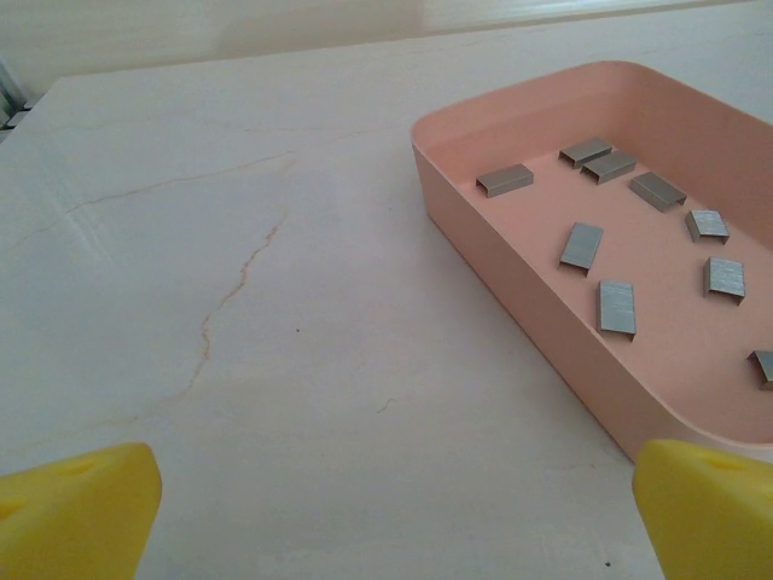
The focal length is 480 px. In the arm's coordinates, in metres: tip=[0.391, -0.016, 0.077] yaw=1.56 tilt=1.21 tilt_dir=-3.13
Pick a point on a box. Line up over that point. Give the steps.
Box: at (532, 296)
Spot straight below the gripper: (408, 555)
Offset right in the image ≈ 0.046 m
Offset up in the image ≈ 0.072 m
Image right, in the arm's axes = (cos(yaw), sin(yaw)) = (cos(1.56), sin(1.56)) = (0.011, 1.000)
Image up, in the arm's axes = (-sin(yaw), cos(yaw)) = (-1.000, 0.011)
Move = offset right · image right + offset up · image up = 0.046 · (0.011, 1.000) + 0.072 · (-1.000, 0.011) = (-0.071, 0.047) m
New position = tip + move = (0.391, -0.016) + (-0.071, 0.047) = (0.320, 0.031) m
Length of the move = √((-0.071)² + 0.047²) = 0.085 m
Lined up to begin with (within 0.02 m)? 0.085 ≥ 0.02, so no
